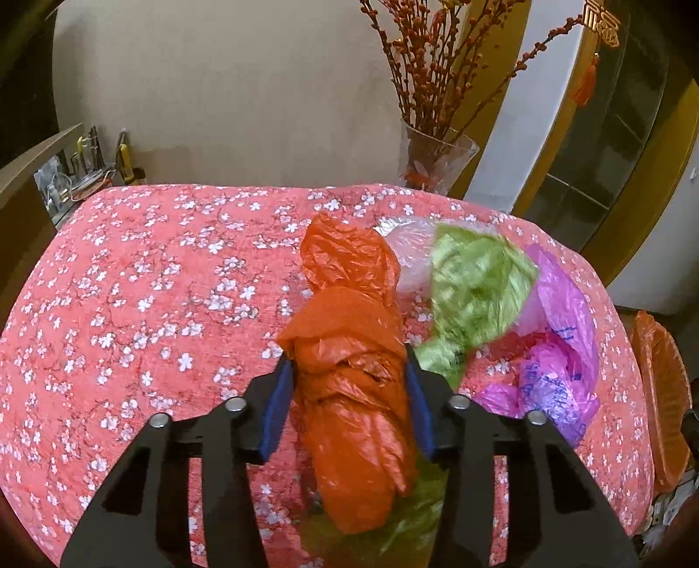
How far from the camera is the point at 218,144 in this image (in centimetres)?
67.2

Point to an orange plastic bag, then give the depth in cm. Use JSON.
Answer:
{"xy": [354, 372], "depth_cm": 9.9}

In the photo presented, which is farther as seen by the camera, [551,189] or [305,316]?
[551,189]

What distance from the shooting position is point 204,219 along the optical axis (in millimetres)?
200

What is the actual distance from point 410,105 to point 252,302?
36.5cm

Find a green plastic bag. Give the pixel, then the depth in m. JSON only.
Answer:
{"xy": [476, 293], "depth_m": 0.135}

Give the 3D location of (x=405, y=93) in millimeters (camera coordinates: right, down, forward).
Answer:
(85, -286, 326)

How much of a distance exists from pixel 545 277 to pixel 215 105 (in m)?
0.834

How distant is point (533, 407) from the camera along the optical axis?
0.108 meters

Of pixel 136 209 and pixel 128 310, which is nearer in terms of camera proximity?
pixel 128 310

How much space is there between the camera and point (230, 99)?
1.865 ft

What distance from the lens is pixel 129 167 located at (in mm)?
639

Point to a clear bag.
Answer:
[406,258]

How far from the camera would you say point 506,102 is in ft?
1.701

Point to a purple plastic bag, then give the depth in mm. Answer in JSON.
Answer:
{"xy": [555, 363], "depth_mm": 120}

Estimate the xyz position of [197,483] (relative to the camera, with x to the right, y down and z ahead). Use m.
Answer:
(-0.072, 0.095, 0.087)

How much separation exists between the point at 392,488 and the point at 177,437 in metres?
0.076

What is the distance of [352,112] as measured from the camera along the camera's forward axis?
62.1 cm

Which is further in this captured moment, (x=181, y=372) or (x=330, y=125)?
(x=330, y=125)

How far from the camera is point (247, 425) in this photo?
0.070 metres

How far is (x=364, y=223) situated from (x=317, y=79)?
58.5 centimetres

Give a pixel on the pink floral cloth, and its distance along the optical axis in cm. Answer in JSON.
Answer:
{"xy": [153, 284], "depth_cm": 15.2}

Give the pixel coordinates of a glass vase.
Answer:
(433, 162)
